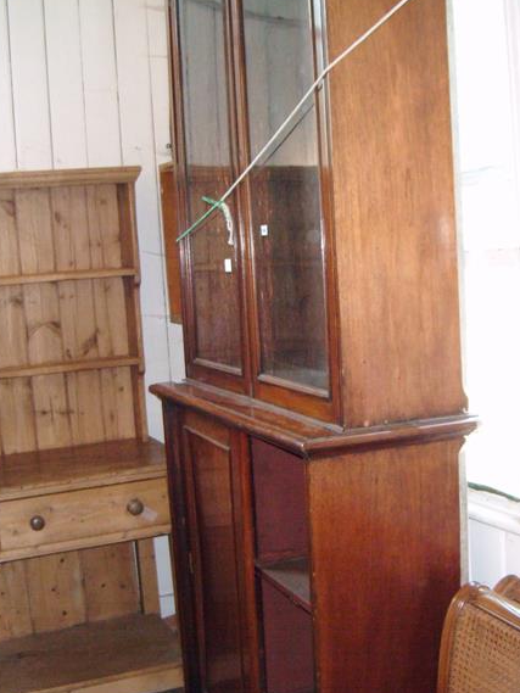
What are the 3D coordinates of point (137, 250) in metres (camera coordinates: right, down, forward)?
(-0.38, -0.30, 2.86)

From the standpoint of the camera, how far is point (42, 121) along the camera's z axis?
113 inches

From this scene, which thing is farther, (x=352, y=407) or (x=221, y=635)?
(x=221, y=635)

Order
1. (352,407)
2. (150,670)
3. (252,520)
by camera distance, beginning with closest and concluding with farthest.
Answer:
(352,407) < (252,520) < (150,670)

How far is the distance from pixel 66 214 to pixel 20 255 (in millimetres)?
194

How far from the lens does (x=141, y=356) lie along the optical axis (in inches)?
115

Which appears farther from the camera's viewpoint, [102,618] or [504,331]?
[102,618]

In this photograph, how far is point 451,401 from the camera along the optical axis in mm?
1677

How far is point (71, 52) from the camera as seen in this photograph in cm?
289

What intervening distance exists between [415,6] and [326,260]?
1.53 ft

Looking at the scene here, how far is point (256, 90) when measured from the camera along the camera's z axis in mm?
1874

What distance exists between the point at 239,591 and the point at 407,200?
956 mm

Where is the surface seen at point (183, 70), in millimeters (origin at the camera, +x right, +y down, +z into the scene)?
(-187, -675, 2249)

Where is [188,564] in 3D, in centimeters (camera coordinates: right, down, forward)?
(-19, 58, 242)

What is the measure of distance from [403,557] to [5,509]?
51.2 inches

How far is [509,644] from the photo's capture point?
1.38 metres

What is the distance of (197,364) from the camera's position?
235 centimetres

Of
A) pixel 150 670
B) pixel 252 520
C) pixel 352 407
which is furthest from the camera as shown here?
pixel 150 670

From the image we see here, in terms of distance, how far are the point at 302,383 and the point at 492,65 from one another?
71cm

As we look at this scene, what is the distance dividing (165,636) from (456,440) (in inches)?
61.4

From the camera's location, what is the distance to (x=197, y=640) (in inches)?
95.0

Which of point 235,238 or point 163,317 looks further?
point 163,317

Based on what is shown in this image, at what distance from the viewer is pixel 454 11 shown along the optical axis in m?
1.85
